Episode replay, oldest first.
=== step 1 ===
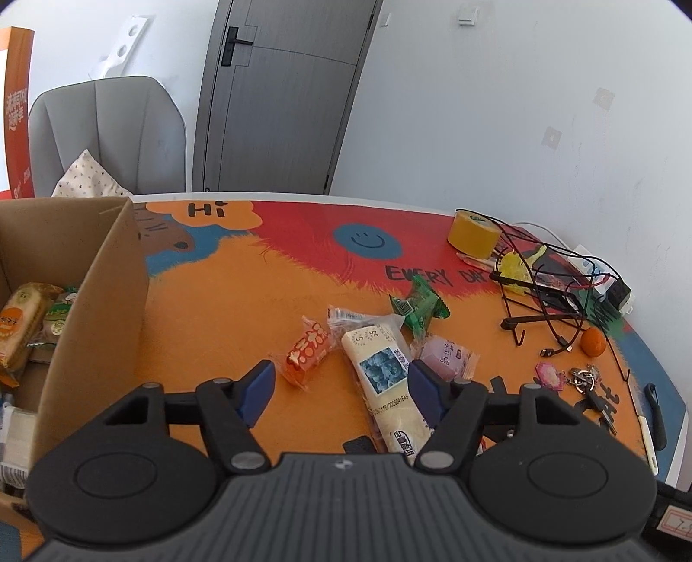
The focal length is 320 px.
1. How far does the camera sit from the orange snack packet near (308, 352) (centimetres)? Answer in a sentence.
Seen from the camera, the orange snack packet near (308, 352) lies at a depth of 22.3 centimetres.
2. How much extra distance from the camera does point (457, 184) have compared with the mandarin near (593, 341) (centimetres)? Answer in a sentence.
From the viewpoint, point (457, 184) is farther than the mandarin near (593, 341) by approximately 68.1 centimetres.
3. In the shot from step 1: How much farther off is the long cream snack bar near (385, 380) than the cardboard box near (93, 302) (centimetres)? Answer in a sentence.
The long cream snack bar near (385, 380) is farther from the camera than the cardboard box near (93, 302) by 9.1 centimetres.
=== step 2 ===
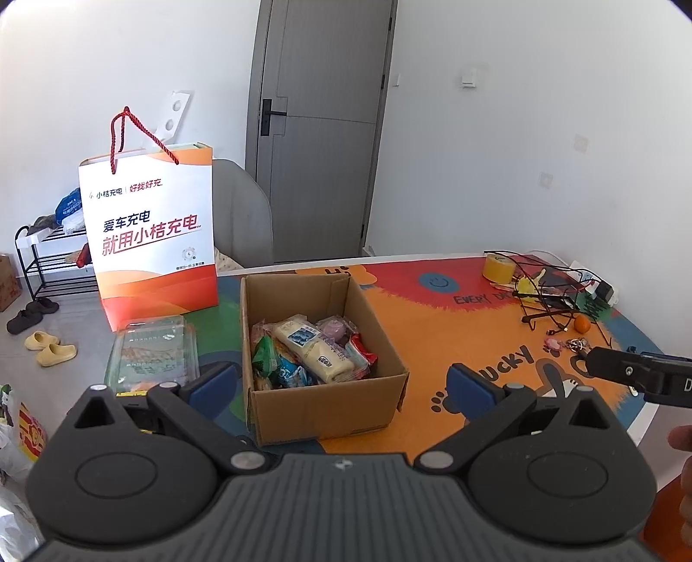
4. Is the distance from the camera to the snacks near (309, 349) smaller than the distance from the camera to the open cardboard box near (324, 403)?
no
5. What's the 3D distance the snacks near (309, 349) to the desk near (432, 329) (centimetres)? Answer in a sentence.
The straight-line distance between the snacks near (309, 349) and the desk near (432, 329) is 26.0 centimetres.
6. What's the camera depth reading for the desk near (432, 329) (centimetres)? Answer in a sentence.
Looking through the camera, the desk near (432, 329) is about 54.1 centimetres away.
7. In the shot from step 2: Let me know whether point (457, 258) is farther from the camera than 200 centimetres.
no
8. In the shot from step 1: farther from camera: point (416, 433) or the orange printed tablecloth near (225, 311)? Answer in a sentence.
Of the pair point (416, 433) and the orange printed tablecloth near (225, 311), the one farther out is the orange printed tablecloth near (225, 311).
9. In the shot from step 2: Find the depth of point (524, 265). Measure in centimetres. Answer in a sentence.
In camera coordinates, point (524, 265) has a depth of 85.8 centimetres.
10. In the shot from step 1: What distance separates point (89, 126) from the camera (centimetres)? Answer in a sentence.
The depth of point (89, 126) is 54.1 centimetres.
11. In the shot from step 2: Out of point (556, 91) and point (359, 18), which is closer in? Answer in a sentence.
For point (556, 91) versus point (359, 18), closer to the camera is point (556, 91).
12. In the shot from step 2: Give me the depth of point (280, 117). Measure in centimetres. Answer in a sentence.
Point (280, 117) sits 172.6 centimetres from the camera.
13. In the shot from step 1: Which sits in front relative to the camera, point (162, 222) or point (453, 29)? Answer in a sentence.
From the camera's viewpoint, the closer of point (162, 222) and point (453, 29) is point (162, 222).
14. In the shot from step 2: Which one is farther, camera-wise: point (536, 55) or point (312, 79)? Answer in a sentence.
Of point (536, 55) and point (312, 79), the one farther from the camera is point (312, 79).
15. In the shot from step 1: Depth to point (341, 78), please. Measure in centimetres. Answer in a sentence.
The range from the camera to point (341, 78) is 158.0 centimetres.
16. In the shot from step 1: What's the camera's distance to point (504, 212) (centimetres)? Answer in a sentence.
Point (504, 212) is at a depth of 84.1 centimetres.
